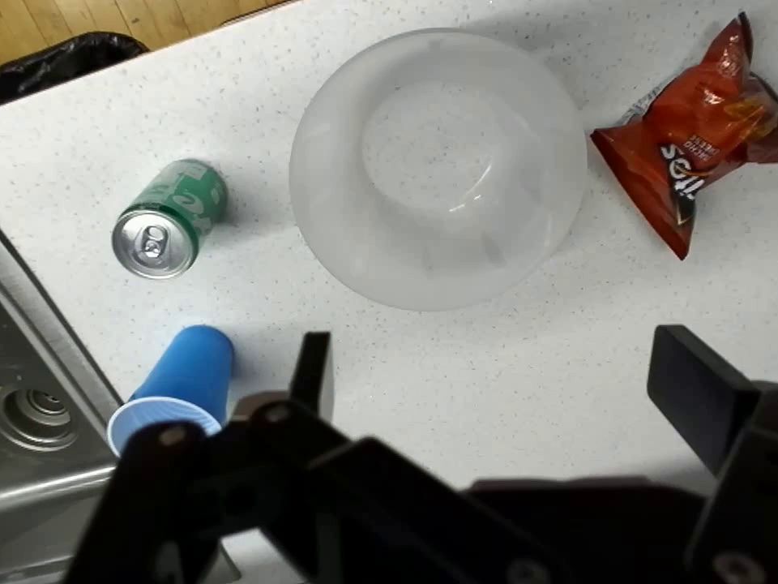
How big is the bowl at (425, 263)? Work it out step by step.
True span ≈ 20.3 cm
Edges: (394, 306), (480, 36)
Span in pixels = √((480 − 394)² + (306 − 36)²) = 283 px
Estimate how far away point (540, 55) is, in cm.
44.6
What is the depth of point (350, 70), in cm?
37.0
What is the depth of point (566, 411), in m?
0.626
